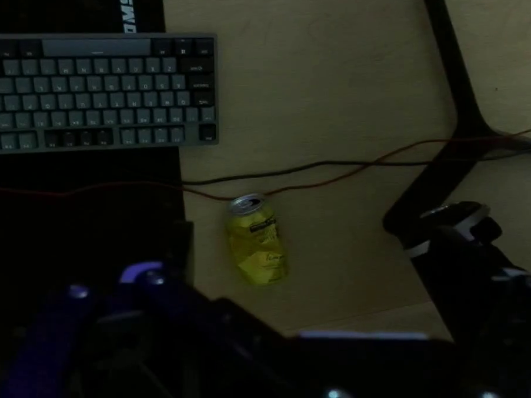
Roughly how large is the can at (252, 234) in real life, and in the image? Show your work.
True size ≈ 12.6 cm
Endpoints: (242, 196), (267, 285)
Size in the image = √((267 - 242)² + (285 - 196)²) = 92 px
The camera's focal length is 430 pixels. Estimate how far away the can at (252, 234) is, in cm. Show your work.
Depth = focal length · true size / size in the image = 430 · 12.6 / 92 = 58.9 cm
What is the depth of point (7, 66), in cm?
48.2
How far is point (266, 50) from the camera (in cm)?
53.9
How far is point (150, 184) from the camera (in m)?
0.570
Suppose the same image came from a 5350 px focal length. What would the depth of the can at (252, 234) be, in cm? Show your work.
Depth = focal length · true size / size in the image = 5350 · 12.6 / 92 = 732.7 cm
